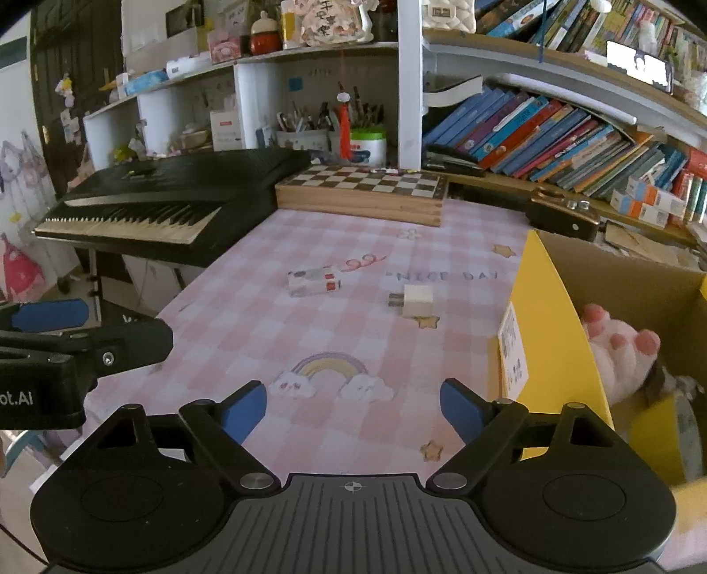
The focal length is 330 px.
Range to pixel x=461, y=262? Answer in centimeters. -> I'd say 41.2 cm.
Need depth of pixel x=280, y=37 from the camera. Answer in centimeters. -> About 53.2 cm from the camera.
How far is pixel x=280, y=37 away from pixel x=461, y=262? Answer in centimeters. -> Around 62.4 cm.
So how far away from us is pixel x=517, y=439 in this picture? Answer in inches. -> It's 2.9 in away.
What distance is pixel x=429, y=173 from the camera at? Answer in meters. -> I'd say 0.588 m.
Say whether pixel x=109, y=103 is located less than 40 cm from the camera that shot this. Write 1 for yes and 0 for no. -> 0
